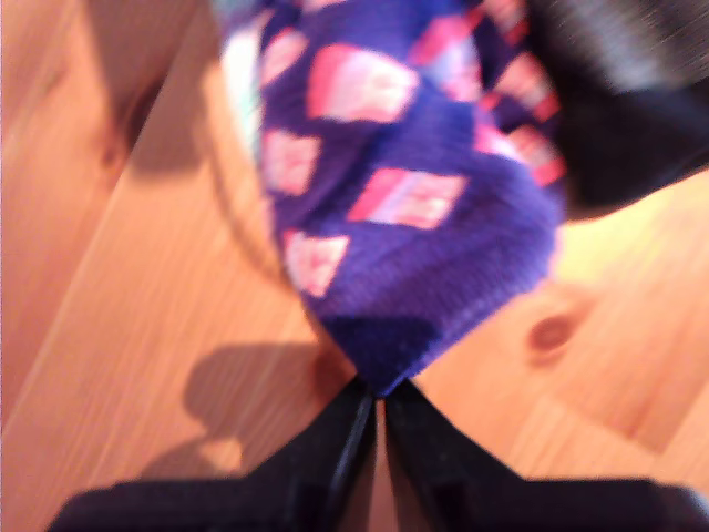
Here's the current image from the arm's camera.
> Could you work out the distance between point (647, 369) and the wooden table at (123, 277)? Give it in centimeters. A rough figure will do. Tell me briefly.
The wooden table at (123, 277) lies at a distance from point (647, 369) of about 21 centimeters.
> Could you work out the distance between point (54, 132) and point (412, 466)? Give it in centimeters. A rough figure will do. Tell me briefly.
Point (412, 466) lies at a distance from point (54, 132) of about 21 centimeters.
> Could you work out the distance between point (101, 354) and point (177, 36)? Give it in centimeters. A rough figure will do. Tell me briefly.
Point (177, 36) lies at a distance from point (101, 354) of about 13 centimeters.
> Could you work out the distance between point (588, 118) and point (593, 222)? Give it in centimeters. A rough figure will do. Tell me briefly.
Point (593, 222) lies at a distance from point (588, 118) of about 5 centimeters.
